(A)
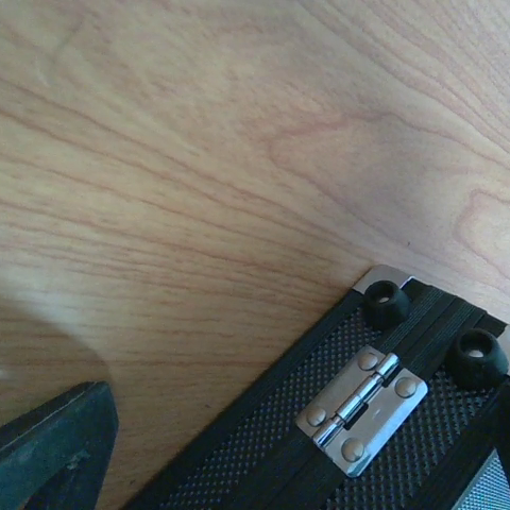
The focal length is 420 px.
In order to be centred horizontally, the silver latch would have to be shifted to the left.
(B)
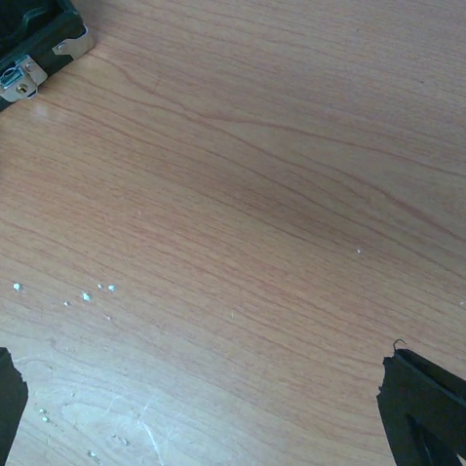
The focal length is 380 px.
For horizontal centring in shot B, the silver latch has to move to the right.
